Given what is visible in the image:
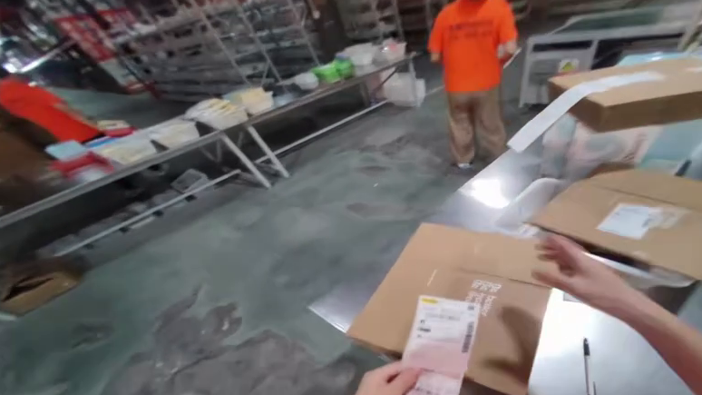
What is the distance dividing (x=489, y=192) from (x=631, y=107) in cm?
52.4

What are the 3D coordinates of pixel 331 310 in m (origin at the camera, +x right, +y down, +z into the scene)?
(-0.116, 0.815, 1.495)

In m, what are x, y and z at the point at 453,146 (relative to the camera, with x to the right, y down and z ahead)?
(0.810, -0.515, 2.320)

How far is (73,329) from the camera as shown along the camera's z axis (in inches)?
74.41

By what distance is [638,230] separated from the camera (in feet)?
1.54

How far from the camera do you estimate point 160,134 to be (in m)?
2.35

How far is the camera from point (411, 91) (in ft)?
12.33

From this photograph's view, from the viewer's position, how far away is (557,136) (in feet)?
2.59

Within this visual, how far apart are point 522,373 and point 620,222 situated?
442 millimetres

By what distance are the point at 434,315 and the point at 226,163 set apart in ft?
12.61

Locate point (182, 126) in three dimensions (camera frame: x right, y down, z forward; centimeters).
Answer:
(-113.1, -60.4, 241.9)

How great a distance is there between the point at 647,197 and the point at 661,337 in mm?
541

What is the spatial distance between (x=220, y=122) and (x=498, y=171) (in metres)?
2.14

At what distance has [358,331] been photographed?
0.48 metres

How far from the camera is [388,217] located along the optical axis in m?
2.02

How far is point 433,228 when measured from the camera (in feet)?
2.05

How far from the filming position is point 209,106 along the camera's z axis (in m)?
2.62

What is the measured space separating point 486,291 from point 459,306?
18.6cm
